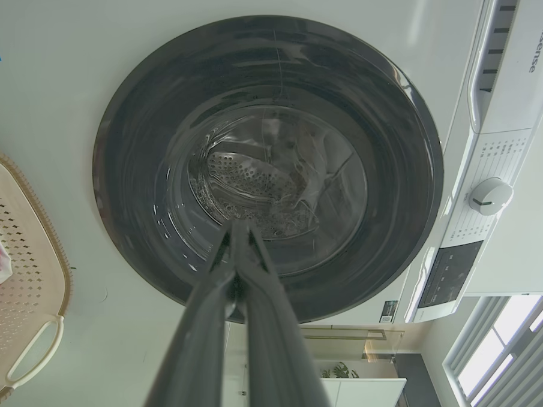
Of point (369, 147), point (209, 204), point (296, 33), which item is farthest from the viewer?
point (209, 204)

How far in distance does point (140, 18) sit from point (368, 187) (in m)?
0.367

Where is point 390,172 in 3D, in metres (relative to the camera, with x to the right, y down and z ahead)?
(0.155, -0.041, 0.404)

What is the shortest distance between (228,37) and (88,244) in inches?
16.41

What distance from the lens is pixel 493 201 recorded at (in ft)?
1.540

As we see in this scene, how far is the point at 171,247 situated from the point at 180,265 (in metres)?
0.041

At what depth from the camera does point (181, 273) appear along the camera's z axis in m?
0.503

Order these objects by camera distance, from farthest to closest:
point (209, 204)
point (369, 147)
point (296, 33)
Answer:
1. point (209, 204)
2. point (369, 147)
3. point (296, 33)

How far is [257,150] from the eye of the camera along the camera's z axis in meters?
0.450

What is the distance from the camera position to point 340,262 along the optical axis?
0.498 m

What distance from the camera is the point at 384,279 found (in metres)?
0.480

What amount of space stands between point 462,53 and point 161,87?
13.91 inches

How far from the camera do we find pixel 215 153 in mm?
454

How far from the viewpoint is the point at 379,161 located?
0.403 meters

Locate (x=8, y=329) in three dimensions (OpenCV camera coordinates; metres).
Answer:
(-0.406, 0.195, 0.382)

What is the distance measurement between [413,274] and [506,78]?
326mm

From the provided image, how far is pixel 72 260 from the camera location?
0.508 metres

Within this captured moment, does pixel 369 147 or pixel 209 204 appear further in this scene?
pixel 209 204

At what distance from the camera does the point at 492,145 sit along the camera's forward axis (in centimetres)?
43.4

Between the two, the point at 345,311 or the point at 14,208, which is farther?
the point at 345,311

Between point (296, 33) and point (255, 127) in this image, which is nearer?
point (296, 33)

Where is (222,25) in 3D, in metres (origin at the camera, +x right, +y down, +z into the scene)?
(-0.055, -0.201, 0.329)

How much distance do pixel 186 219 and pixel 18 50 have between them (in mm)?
332
